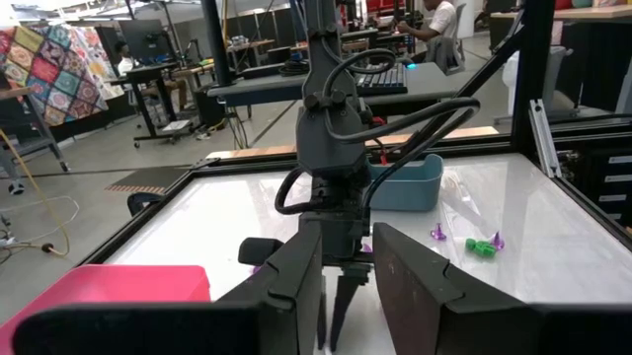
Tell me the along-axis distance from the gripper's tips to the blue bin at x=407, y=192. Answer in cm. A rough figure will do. approx. 35 cm
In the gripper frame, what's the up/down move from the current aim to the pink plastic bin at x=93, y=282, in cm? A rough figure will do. 19 cm down
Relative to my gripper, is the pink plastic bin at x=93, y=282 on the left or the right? left
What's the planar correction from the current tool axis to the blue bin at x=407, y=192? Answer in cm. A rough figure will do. 12 cm right; 13 cm down
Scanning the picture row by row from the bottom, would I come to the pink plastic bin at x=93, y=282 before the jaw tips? yes
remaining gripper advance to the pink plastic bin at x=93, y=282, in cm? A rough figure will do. approx. 22 cm
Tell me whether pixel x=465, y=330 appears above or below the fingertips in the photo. below
